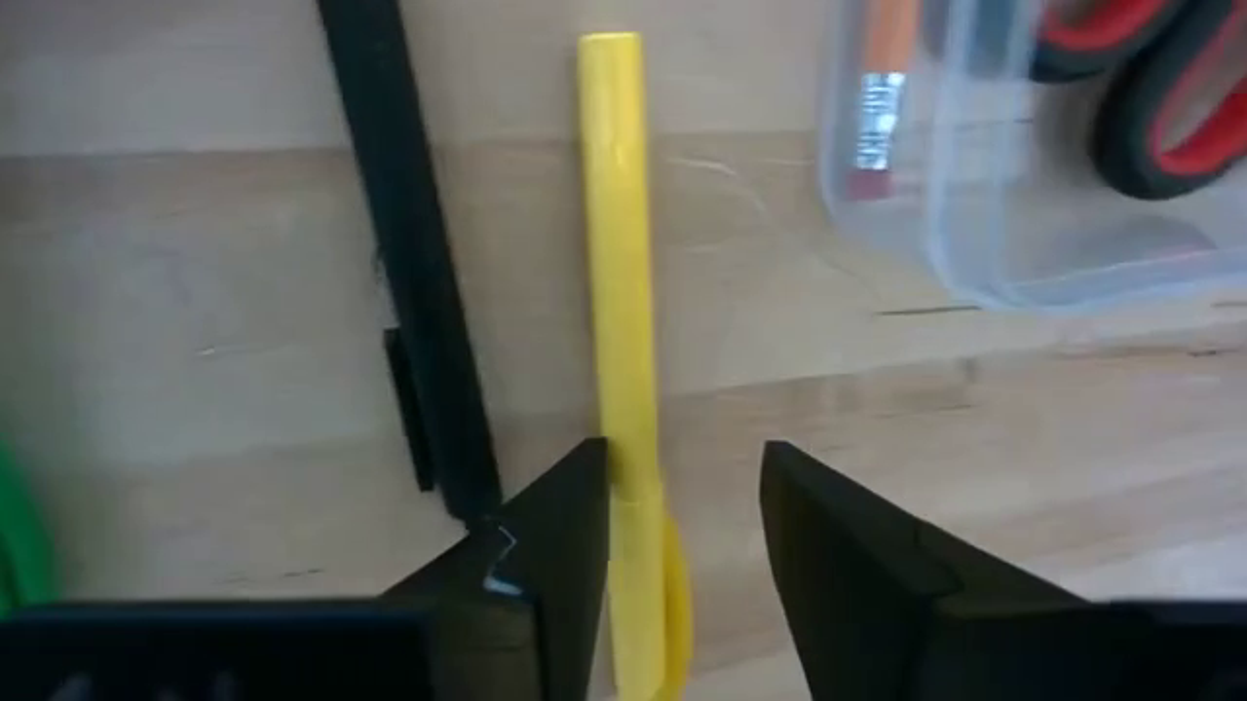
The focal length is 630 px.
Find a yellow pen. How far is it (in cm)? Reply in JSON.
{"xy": [620, 275], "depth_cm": 10.3}
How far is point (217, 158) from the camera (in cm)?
8.9
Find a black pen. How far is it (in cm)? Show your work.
Position in the image: (414, 275)
Edges: (381, 265), (448, 250)
Size in pixels = √((448 − 381)² + (265 − 250)²) = 69 px
True size ≈ 1.0 cm
Distance = focal length × true size / size in pixels = 630 × 1.0 / 69 = 9.1 cm
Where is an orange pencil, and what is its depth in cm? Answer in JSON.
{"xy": [887, 69], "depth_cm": 10.8}
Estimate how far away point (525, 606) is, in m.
0.055
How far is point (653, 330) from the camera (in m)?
0.110
